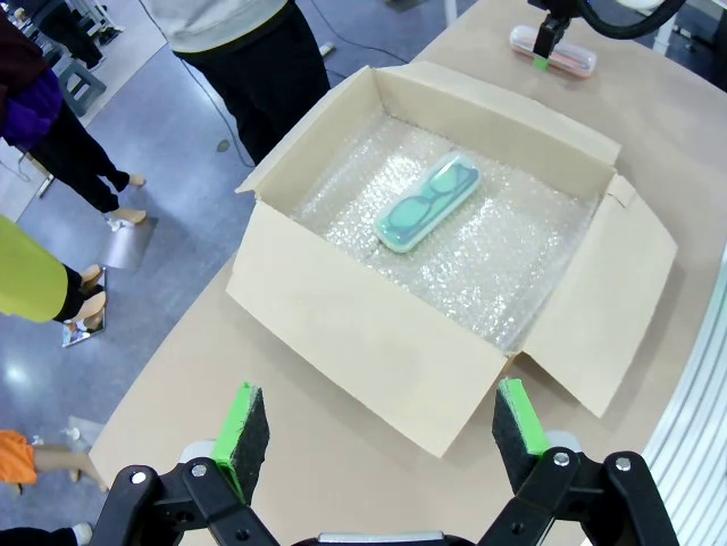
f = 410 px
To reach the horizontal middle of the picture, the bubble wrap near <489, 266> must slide left.
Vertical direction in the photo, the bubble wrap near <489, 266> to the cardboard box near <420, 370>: down.
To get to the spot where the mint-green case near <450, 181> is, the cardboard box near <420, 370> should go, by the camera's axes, 6 centimetres right, 22 centimetres up and 13 centimetres forward.
